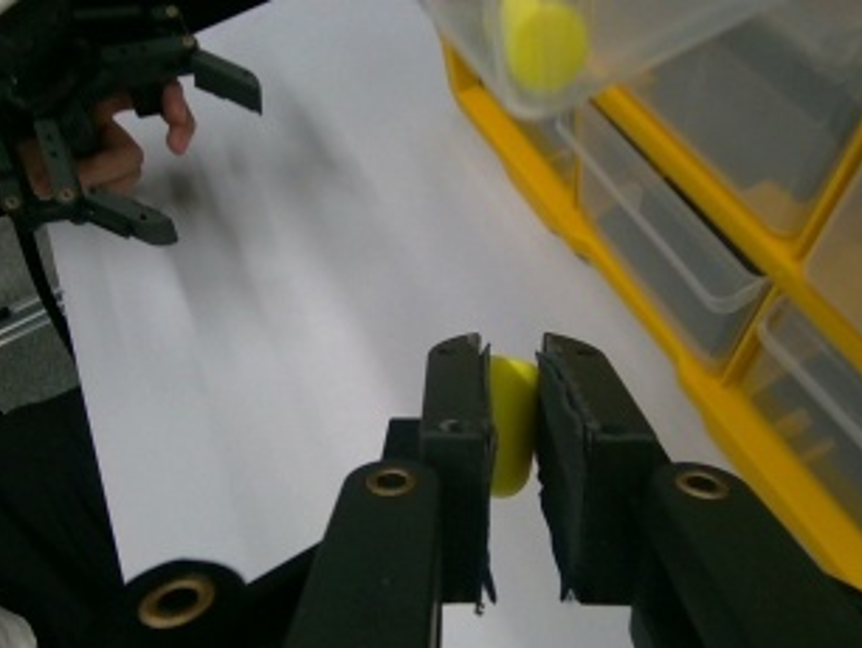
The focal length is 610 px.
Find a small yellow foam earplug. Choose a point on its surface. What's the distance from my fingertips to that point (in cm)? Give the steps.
Where the fingertips would meet: pixel (498, 373), depth ≈ 11.2 cm
Small yellow foam earplug: pixel (511, 373), depth ≈ 9.4 cm
Ahead = object depth − fingertip depth = 9.4 − 11.2 = -1.8 cm
Right of the fingertips ≈ 0.1 cm
Down from the fingertips ≈ -0.1 cm
Total distance = √(ahead² + right² + down²) = √((-1.8)² + 0.1² + (-0.1)²) = 1.8 cm
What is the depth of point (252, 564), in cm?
29.5
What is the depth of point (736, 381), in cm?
26.5
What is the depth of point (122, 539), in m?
0.31
